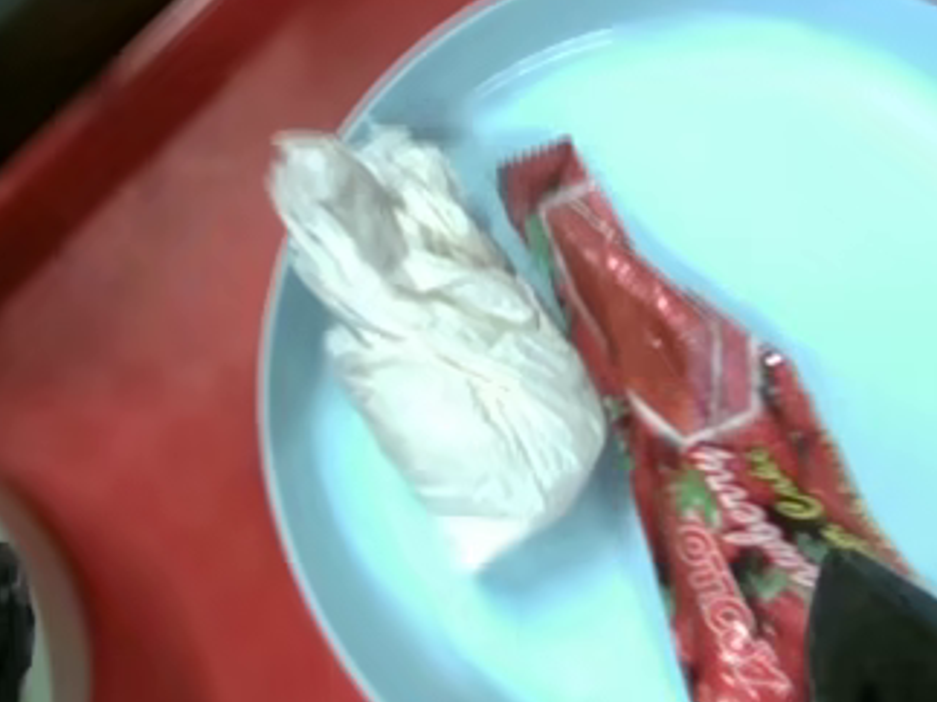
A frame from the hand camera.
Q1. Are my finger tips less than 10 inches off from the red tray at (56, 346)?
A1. Yep

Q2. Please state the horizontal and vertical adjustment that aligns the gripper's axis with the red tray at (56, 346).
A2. 3.3 inches to the left, then 1.6 inches down

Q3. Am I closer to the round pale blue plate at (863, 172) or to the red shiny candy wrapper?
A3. The red shiny candy wrapper

